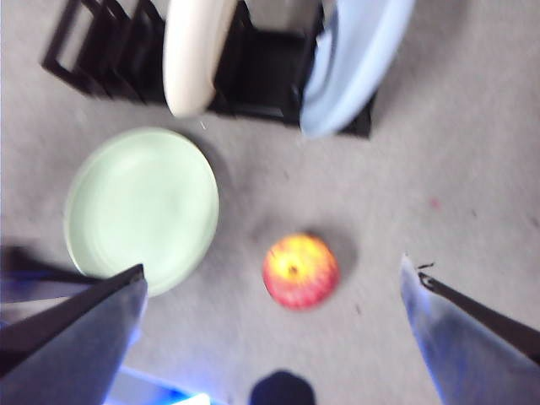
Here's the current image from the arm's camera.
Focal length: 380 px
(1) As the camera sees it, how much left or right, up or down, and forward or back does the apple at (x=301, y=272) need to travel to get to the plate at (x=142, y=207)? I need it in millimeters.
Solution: left 188, then up 57, then forward 126
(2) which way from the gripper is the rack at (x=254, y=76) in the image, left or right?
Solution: left
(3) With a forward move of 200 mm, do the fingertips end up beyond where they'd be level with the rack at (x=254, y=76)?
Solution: no
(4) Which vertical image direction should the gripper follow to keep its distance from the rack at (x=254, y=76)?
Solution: down
